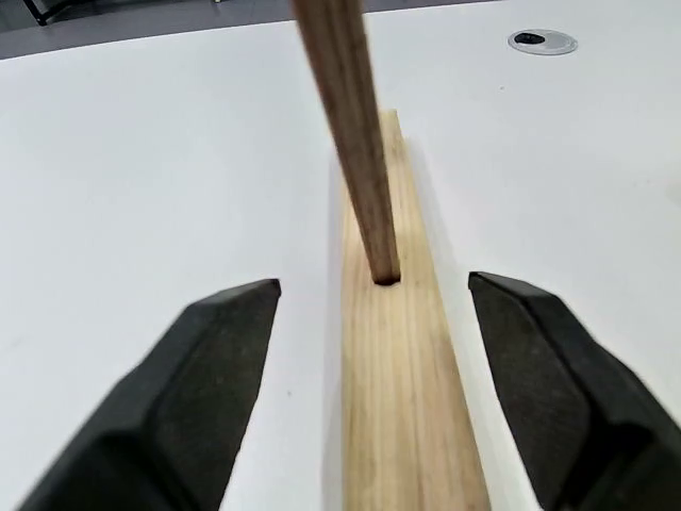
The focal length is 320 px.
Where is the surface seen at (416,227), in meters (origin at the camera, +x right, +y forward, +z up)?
(0.028, 0.143, 0.020)

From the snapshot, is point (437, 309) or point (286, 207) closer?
point (437, 309)

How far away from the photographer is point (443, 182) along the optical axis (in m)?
0.206

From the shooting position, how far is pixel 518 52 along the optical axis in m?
0.312

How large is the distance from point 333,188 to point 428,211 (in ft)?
0.218

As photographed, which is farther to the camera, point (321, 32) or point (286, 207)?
point (286, 207)

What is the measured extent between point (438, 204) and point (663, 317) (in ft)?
0.389

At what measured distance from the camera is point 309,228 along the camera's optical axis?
0.643 ft

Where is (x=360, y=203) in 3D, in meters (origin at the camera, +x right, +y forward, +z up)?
(0.002, 0.089, 0.019)

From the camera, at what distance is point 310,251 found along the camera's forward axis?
185mm

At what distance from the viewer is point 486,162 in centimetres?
21.5

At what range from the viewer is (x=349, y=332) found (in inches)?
4.40

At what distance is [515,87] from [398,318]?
266mm

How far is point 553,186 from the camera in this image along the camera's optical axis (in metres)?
0.197

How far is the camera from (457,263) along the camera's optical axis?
0.169 m

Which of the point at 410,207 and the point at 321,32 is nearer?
the point at 321,32

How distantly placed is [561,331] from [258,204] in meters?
0.191
